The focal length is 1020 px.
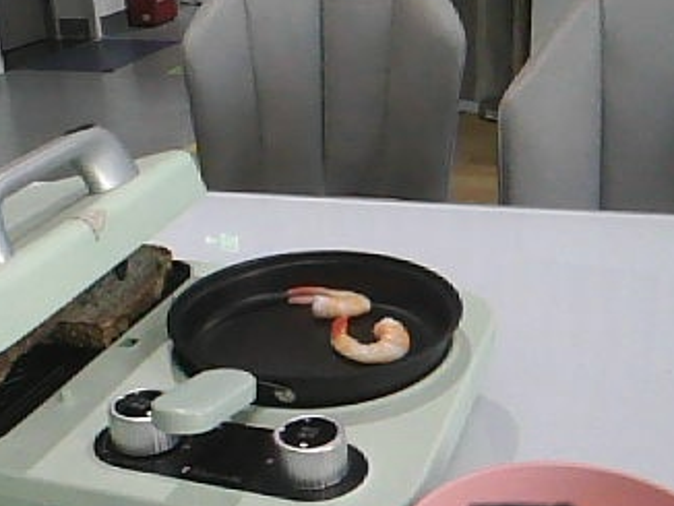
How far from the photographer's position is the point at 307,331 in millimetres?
589

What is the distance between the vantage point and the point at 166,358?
557mm

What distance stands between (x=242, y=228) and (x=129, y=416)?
471 millimetres

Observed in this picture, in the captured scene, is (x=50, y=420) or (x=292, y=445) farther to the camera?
(x=50, y=420)

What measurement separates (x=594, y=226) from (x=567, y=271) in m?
0.108

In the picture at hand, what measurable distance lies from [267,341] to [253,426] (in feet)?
0.320

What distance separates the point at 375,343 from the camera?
573 mm

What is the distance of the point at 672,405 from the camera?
61.0 cm

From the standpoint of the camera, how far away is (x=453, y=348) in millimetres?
552

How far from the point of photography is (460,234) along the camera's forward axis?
882 millimetres

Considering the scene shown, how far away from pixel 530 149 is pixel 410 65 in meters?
0.527

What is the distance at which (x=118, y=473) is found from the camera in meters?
0.453

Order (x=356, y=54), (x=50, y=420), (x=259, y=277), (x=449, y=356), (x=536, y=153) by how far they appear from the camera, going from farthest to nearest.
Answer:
(x=356, y=54) > (x=536, y=153) > (x=259, y=277) > (x=449, y=356) > (x=50, y=420)

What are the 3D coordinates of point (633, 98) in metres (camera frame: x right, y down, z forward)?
(0.372, -0.194, 1.320)

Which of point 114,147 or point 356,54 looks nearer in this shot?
point 114,147

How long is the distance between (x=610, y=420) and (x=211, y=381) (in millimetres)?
258

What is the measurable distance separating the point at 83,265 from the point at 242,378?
0.114 meters

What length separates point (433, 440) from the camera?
0.471 meters

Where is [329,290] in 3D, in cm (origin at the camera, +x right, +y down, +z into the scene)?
(-0.4, 2.3, 62.4)

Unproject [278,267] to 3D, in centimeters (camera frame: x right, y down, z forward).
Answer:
(-3.7, 0.9, 62.8)

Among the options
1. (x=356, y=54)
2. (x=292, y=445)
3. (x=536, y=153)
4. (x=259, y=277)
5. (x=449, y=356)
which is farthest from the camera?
(x=356, y=54)

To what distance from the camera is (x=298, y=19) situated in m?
1.840

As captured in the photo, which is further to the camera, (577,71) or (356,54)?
(356,54)
